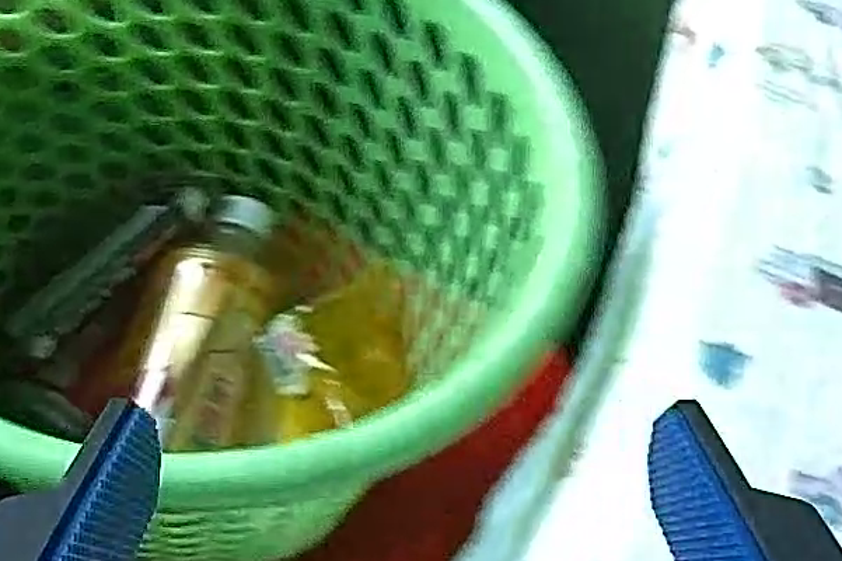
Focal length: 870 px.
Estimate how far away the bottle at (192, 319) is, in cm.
39.8
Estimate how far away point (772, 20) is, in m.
0.41
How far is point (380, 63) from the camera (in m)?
0.38
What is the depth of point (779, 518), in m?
0.09
